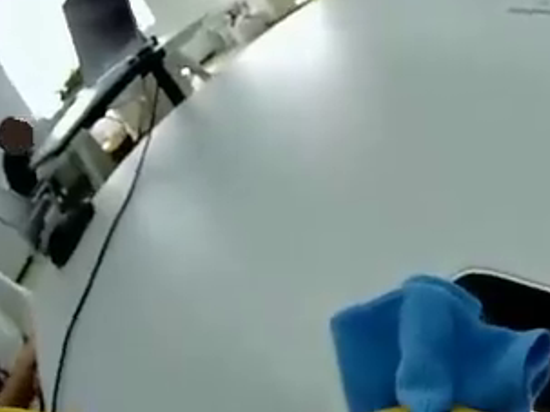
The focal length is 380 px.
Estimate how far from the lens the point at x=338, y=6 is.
roughly 59 centimetres
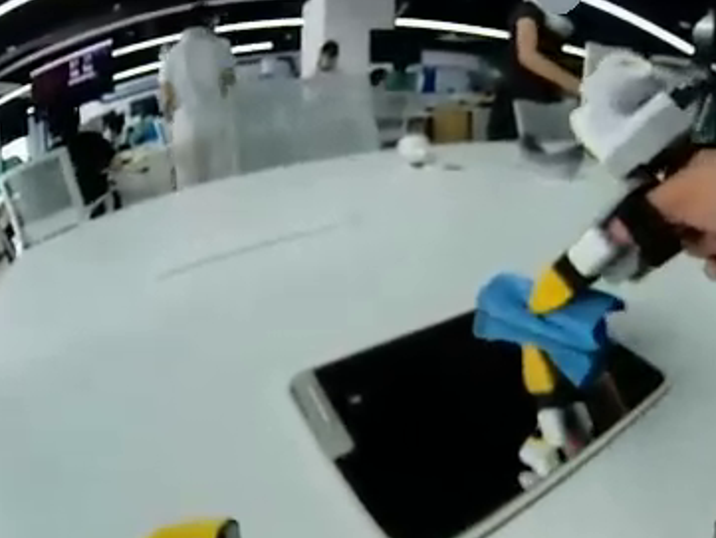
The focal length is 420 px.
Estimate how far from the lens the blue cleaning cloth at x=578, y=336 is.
roughly 27 centimetres
